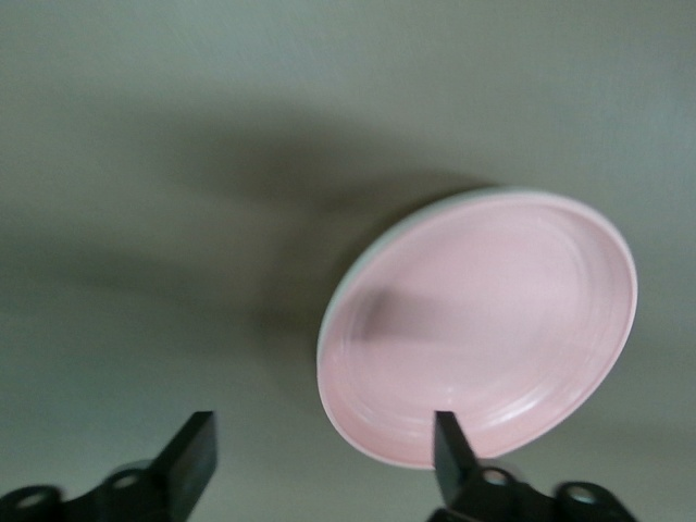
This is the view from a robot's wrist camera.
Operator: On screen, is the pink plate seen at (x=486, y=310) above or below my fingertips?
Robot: above
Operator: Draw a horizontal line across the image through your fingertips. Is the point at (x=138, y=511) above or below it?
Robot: below
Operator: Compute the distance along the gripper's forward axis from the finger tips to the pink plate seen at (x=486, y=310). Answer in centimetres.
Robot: approximately 10.2 cm
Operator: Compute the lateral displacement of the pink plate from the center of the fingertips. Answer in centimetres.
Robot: right: 9.5 cm
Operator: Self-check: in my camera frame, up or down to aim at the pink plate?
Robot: up
